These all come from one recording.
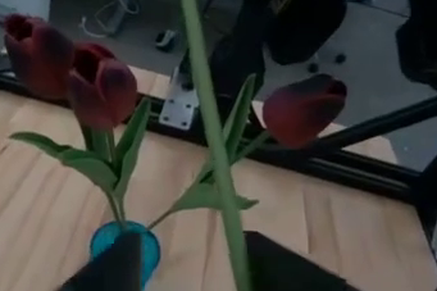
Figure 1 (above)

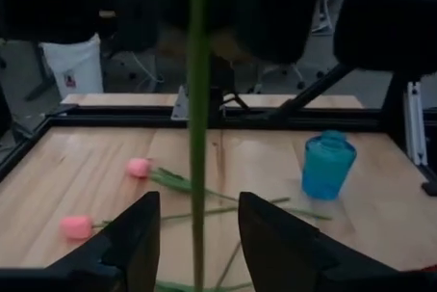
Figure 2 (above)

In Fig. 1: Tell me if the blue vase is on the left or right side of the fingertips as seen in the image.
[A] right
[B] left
B
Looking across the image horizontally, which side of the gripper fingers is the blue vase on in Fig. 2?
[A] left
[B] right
B
